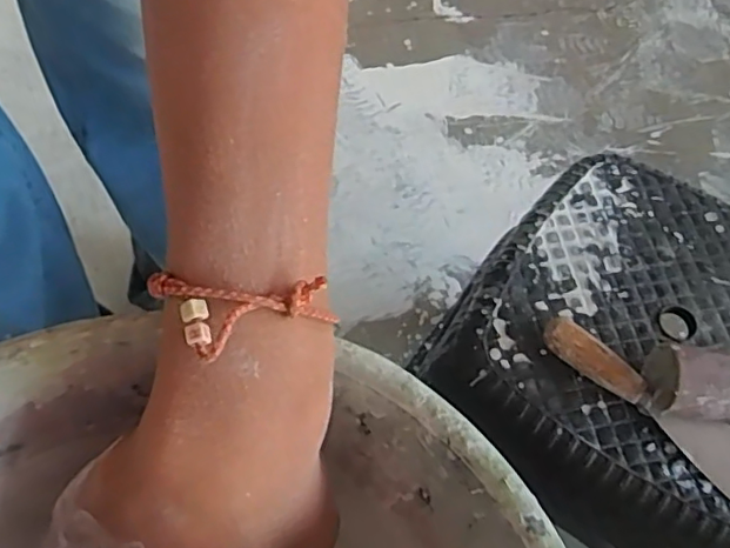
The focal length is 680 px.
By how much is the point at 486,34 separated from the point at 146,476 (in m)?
1.182

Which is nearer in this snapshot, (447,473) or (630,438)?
(447,473)

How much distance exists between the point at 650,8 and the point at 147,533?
1385 millimetres

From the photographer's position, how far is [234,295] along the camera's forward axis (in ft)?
0.670

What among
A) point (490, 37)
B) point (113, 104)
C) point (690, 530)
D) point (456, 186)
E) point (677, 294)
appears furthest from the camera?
point (490, 37)

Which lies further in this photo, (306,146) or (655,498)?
(655,498)

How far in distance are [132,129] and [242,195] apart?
1.572 ft

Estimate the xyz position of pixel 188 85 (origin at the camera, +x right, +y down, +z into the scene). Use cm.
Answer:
(-5.5, -5.9, 21.5)

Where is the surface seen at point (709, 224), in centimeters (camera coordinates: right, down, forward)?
(27.5, -4.0, 53.0)

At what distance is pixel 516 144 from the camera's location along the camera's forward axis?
3.737ft

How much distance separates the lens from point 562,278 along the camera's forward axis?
0.499 meters

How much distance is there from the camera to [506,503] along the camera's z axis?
0.220 meters

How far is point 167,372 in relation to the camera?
207mm

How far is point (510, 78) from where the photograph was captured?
1202 millimetres

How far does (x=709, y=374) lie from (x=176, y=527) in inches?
13.41

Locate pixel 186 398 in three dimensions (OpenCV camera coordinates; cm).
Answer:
(-5.3, 3.7, 20.4)

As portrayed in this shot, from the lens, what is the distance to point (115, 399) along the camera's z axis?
0.903 feet

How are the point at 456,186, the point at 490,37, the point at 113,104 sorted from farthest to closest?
the point at 490,37, the point at 456,186, the point at 113,104

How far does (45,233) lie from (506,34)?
90.8cm

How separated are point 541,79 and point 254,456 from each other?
1.138 metres

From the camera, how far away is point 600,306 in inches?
19.29

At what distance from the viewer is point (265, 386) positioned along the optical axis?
0.208m

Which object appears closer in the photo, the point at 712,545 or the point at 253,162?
the point at 253,162
